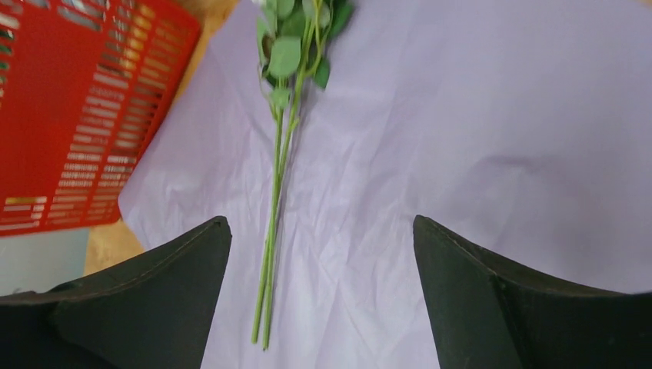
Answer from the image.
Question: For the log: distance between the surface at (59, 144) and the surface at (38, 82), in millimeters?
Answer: approx. 89 millimeters

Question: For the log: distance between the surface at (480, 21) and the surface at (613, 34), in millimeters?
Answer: approx. 76 millimeters

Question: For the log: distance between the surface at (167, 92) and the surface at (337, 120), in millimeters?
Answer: approx. 321 millimeters

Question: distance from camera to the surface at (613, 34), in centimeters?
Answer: approx. 18.1 centimeters

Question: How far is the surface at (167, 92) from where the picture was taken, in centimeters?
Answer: approx. 49.1 centimeters

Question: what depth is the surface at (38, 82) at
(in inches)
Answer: approx. 14.9 inches

